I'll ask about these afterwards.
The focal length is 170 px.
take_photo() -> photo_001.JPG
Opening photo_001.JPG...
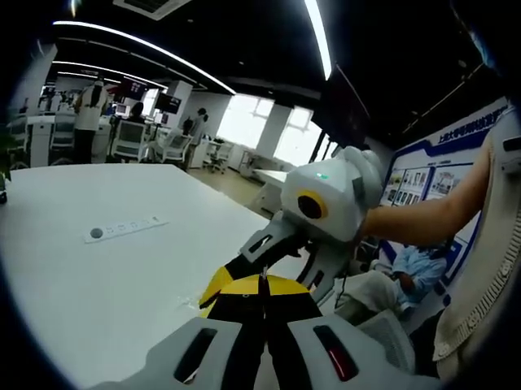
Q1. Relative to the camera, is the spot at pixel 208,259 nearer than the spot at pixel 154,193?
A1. yes

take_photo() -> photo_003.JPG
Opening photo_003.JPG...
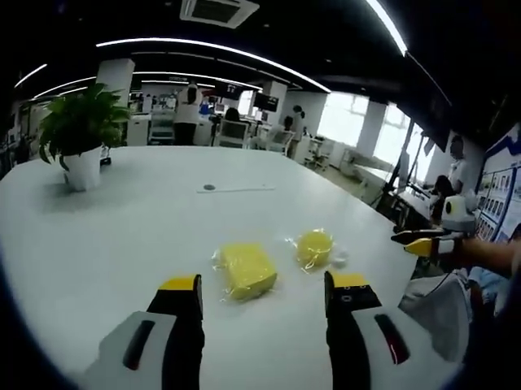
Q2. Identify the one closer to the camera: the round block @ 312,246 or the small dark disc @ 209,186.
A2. Looks like the round block.

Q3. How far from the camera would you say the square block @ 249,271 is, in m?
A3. 0.25 m, roughly.

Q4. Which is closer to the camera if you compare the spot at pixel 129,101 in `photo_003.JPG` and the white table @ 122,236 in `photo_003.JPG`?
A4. Pretty sure it's the white table @ 122,236 in `photo_003.JPG`.

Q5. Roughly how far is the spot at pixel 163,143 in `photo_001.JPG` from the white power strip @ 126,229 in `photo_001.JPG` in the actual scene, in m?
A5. It comes to 2.78 m.

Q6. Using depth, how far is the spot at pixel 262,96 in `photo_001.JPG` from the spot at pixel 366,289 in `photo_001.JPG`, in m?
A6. Best guess: 5.69 m.

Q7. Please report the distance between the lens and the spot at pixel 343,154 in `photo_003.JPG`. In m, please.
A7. About 4.76 m.

